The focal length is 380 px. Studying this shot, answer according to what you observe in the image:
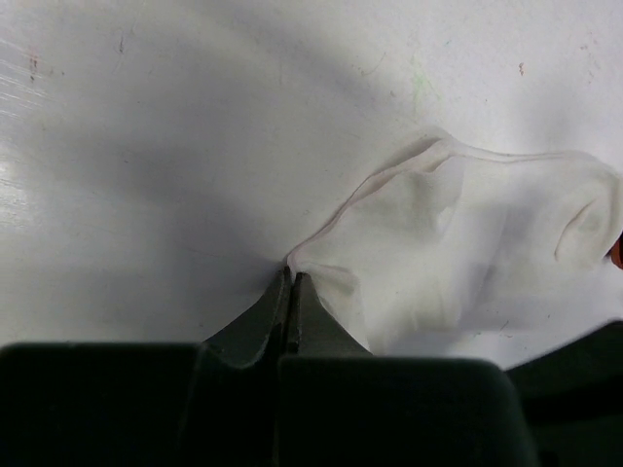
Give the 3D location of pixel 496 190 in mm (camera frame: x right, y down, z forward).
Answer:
(99, -24, 201)

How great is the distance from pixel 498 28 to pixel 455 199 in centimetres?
7.5

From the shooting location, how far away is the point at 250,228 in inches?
5.39

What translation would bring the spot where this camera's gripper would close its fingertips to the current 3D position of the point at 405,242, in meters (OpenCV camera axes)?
(0.051, -0.014, 0.030)

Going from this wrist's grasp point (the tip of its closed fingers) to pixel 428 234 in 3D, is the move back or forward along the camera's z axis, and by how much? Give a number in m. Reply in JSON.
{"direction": "forward", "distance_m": 0.035}

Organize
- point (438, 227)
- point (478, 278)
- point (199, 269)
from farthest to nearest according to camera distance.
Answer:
1. point (478, 278)
2. point (438, 227)
3. point (199, 269)

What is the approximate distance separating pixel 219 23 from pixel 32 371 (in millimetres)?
102

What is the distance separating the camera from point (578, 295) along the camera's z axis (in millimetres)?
311

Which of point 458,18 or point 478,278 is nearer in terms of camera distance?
point 458,18

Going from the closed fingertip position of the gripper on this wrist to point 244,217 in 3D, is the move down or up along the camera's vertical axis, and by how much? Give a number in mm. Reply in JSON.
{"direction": "up", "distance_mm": 24}

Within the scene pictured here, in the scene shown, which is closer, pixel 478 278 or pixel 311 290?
pixel 311 290

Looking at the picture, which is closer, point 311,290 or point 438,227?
point 311,290

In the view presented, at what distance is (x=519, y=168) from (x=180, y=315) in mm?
184

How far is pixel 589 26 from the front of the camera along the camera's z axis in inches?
7.41

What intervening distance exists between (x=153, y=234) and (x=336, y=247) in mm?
73

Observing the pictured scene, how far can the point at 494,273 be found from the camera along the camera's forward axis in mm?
232

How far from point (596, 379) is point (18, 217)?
0.188m

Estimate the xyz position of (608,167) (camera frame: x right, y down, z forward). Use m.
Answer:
(0.200, -0.046, 0.252)

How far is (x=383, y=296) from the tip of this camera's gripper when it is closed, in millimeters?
58

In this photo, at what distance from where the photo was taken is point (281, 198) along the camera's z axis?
139 millimetres

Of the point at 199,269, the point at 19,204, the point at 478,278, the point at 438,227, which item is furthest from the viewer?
the point at 478,278

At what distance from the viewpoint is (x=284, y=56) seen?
11.9 cm

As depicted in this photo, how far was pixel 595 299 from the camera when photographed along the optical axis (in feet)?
1.097

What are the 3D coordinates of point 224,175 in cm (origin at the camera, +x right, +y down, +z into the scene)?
(-2.8, -2.0, 12.4)

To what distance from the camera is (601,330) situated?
141mm

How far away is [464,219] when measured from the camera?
0.645ft

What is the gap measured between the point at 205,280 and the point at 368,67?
3.77 inches
